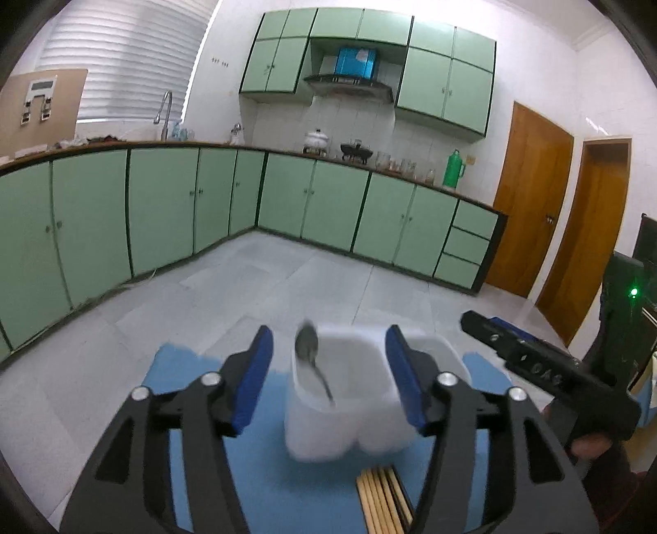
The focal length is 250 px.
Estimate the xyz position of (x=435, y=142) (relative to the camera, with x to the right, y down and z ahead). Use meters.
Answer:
(1.045, -1.249, 2.100)

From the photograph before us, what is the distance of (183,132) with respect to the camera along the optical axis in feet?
5.091

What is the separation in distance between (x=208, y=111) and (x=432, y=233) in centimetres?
223.4

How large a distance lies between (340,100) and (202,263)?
206.8 centimetres

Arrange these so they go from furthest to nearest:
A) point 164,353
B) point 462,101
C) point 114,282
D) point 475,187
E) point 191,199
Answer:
point 475,187 > point 462,101 > point 191,199 > point 114,282 > point 164,353

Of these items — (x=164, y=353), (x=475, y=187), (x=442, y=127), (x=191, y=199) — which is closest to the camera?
(x=164, y=353)

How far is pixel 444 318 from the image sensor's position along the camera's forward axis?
5.126 feet

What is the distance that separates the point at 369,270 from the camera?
6.703ft

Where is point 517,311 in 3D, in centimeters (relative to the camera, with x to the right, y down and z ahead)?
(181.7, 40.7, 192.1)

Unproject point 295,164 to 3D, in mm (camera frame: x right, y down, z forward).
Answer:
(-297, -907, 2032)

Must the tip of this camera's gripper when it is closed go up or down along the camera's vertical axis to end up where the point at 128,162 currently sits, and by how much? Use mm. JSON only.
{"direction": "up", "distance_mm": 546}

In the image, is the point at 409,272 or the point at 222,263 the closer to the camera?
the point at 222,263

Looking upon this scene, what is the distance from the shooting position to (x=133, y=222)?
3.274 feet

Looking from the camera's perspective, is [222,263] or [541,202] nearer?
[222,263]

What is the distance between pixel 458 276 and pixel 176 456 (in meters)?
2.198

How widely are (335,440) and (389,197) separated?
1.933 metres

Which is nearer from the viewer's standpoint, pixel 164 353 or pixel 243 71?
pixel 164 353

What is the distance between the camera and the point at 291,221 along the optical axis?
7.349 ft

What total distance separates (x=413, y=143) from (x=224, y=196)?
1.806 meters

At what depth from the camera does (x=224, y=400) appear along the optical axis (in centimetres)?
6.9

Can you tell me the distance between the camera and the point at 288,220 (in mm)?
2242

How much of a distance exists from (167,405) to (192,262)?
5.597ft

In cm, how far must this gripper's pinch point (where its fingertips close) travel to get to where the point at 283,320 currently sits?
113.3

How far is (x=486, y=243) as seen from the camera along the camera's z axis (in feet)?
5.869

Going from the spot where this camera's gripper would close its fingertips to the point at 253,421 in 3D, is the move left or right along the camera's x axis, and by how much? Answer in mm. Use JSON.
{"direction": "left", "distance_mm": 82}

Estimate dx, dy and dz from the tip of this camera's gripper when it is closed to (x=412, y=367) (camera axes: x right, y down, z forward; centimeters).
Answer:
(3.2, 0.2, -4.4)

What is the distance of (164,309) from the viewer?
41.00 inches
